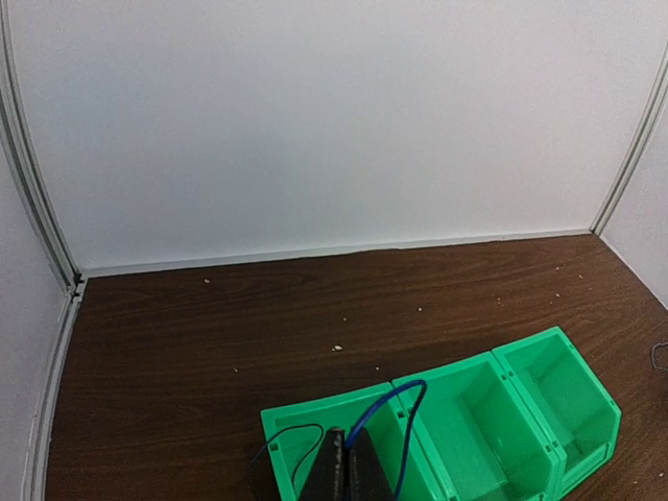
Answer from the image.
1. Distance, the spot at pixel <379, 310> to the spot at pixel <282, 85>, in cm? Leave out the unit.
32.5
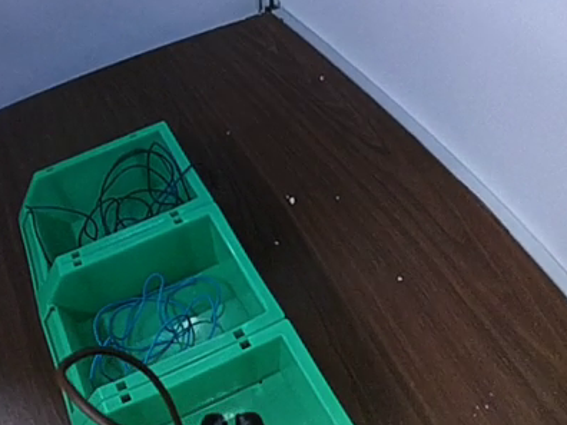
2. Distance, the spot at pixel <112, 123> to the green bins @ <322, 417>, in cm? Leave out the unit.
44.6
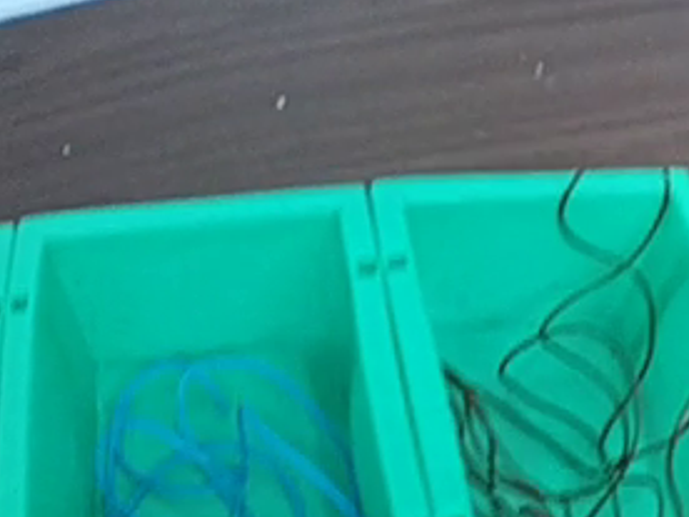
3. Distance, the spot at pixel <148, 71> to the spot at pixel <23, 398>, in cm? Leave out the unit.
25.6
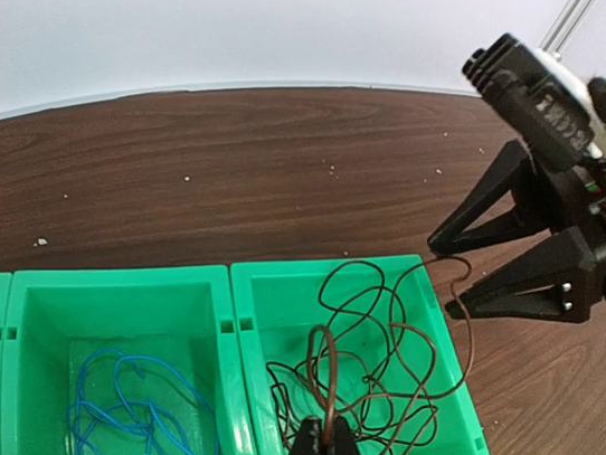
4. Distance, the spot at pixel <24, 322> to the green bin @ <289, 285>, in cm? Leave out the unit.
14.4
